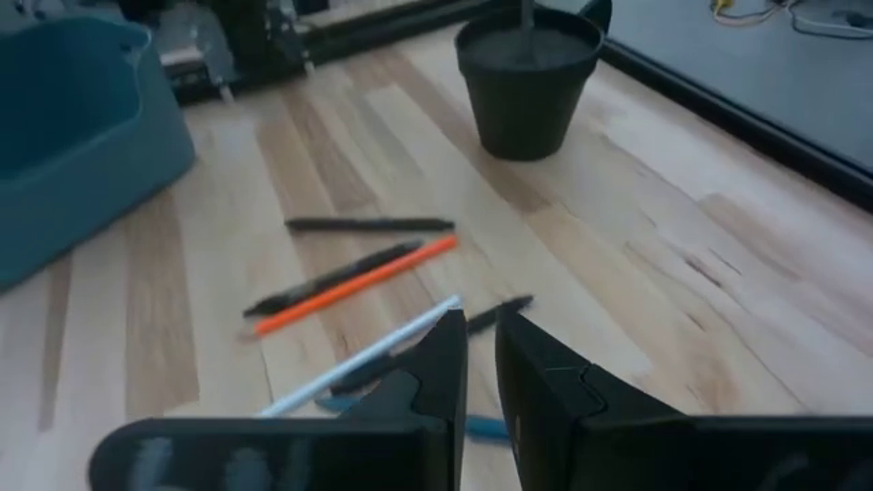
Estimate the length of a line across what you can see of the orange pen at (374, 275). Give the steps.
Actual size: about 16.3 cm
Edge pixels: (256, 331), (456, 238)
Apparent size = sqrt((456 - 256)^2 + (331 - 238)^2) = 221 px
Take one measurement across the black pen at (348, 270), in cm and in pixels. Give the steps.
Actual size: about 13.6 cm
Edge pixels: (248, 316), (415, 240)
Apparent size = sqrt((415 - 248)^2 + (316 - 240)^2) = 183 px
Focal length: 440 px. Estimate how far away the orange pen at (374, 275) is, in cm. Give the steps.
Distance from the camera = focal length * actual size / apparent size = 440 * 16.3 / 221 = 32.5 cm
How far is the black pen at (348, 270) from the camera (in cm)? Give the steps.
Distance from the camera = focal length * actual size / apparent size = 440 * 13.6 / 183 = 32.7 cm
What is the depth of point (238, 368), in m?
0.30
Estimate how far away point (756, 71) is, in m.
2.13
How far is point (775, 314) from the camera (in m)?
0.29
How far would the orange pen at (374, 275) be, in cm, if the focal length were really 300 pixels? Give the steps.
Distance from the camera = focal length * actual size / apparent size = 300 * 16.3 / 221 = 22.1 cm
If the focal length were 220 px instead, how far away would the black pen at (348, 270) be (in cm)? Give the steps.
Distance from the camera = focal length * actual size / apparent size = 220 * 13.6 / 183 = 16.3 cm
